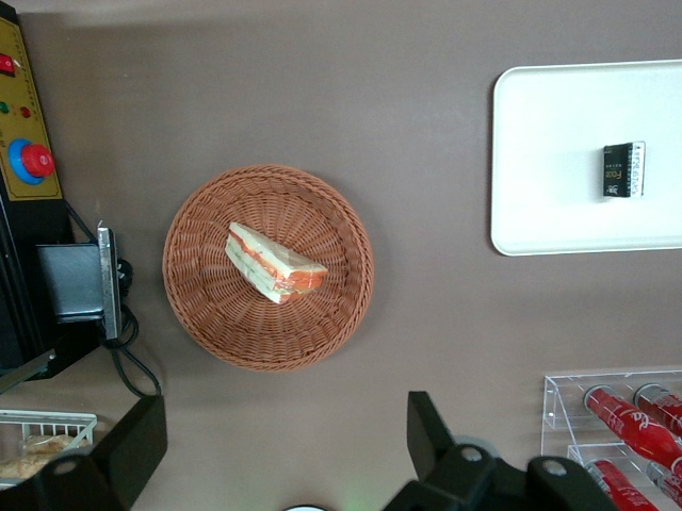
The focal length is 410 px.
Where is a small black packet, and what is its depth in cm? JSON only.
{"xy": [623, 170], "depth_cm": 56.2}
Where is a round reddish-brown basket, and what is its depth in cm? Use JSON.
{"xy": [212, 309], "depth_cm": 62.2}
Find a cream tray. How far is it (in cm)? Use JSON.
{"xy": [554, 203], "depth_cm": 61.0}
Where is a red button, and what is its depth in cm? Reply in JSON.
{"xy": [32, 162], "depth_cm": 53.3}
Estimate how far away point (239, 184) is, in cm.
56.9
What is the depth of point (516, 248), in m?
0.62
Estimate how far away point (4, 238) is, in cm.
48.1
